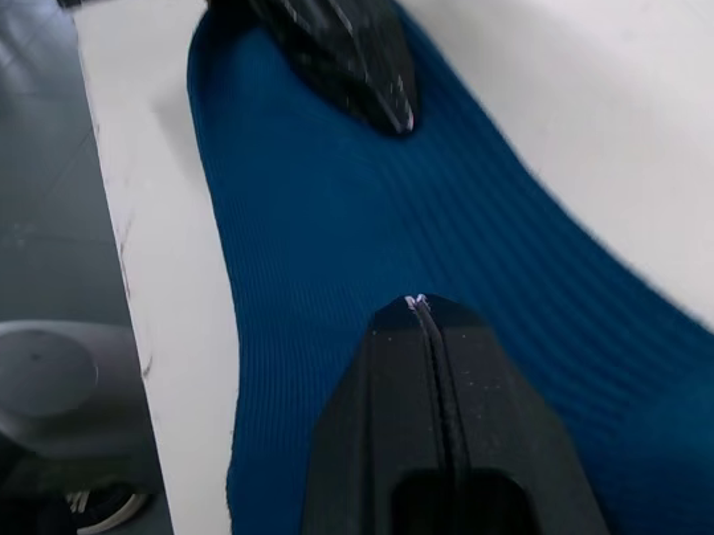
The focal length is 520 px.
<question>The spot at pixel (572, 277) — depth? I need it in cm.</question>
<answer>10 cm</answer>
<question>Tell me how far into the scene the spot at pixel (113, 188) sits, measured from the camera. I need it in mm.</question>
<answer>156 mm</answer>
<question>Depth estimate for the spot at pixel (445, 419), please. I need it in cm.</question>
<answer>6 cm</answer>
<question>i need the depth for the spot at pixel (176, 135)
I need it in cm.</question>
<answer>16 cm</answer>
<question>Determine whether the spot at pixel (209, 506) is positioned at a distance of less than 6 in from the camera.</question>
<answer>Yes</answer>
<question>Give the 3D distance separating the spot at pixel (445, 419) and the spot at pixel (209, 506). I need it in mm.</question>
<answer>64 mm</answer>
